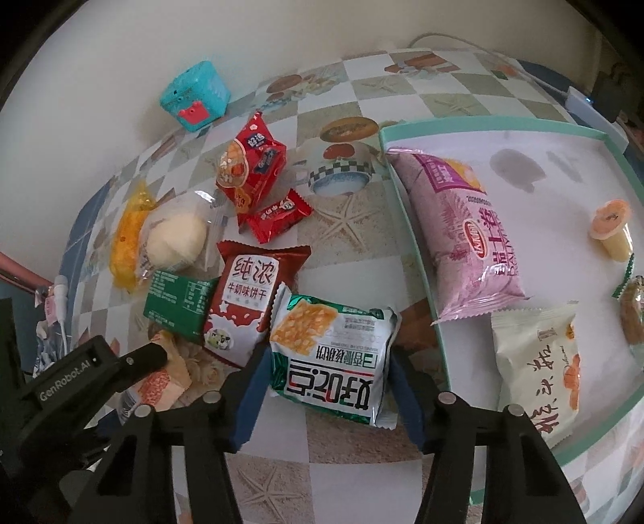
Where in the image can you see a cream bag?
(539, 359)

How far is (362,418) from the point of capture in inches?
4.02

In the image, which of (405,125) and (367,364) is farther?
(405,125)

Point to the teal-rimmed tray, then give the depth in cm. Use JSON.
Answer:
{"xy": [418, 250], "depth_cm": 11.4}

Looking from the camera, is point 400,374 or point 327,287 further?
point 327,287

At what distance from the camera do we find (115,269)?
0.167m

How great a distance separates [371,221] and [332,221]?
1.05 inches

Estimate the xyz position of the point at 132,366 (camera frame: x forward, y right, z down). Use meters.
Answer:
(0.109, -0.117, 0.050)

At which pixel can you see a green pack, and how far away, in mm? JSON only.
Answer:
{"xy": [177, 301], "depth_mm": 153}

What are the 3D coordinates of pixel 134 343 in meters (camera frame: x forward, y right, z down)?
(0.188, -0.192, 0.060)

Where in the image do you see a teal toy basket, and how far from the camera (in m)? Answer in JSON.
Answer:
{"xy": [196, 95], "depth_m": 0.226}

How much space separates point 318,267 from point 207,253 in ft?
0.332

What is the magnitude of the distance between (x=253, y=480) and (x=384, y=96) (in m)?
0.357

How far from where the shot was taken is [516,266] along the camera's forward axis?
0.320 ft

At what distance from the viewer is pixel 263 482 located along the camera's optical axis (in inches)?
4.78

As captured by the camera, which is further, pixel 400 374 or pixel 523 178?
pixel 523 178

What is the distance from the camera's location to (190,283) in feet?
0.500

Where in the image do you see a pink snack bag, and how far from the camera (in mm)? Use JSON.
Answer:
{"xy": [463, 225], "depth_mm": 96}

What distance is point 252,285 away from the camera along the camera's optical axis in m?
0.138

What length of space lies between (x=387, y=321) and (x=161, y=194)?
0.309 metres

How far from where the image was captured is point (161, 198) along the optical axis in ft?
0.815

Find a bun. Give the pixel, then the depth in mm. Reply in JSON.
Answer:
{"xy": [175, 242], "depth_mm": 162}

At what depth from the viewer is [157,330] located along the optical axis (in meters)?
0.183
